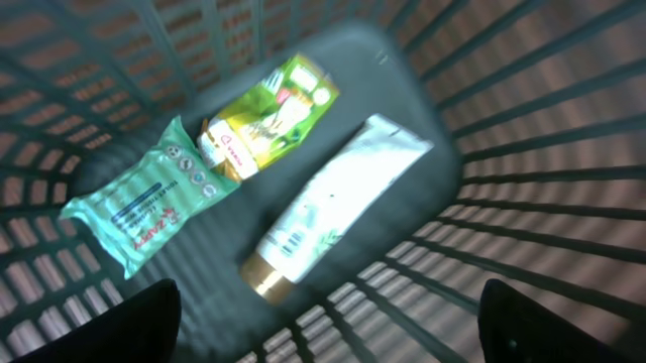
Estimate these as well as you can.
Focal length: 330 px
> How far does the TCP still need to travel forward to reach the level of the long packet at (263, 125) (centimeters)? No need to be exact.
22 cm
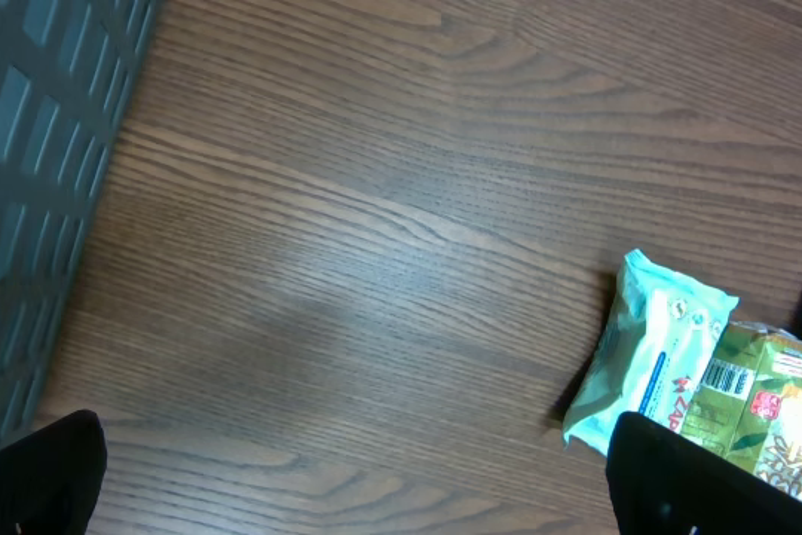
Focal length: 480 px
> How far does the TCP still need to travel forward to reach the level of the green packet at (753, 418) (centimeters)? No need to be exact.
15 cm
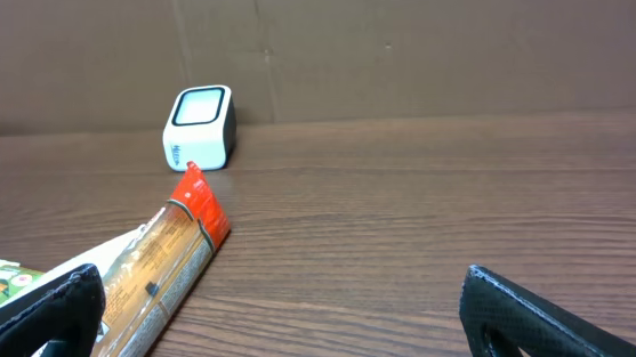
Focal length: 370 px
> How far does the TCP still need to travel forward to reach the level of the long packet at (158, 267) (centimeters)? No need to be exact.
16 cm
